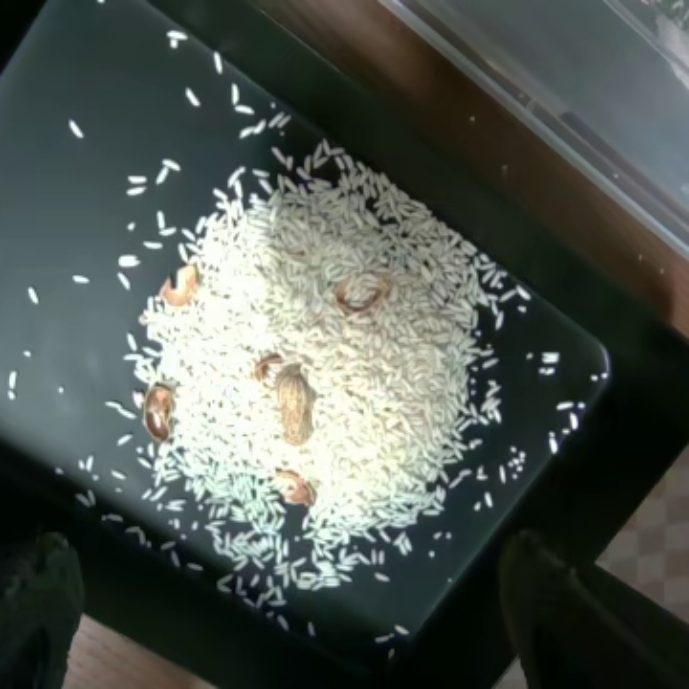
what correction lines the end effector up with the black tray at (20, 221)? horizontal and vertical
[mm] No need to be exact.
Answer:
left 92; up 16
Depth reading at the black tray at (20, 221)? [mm] No need to be exact.
Answer:
215
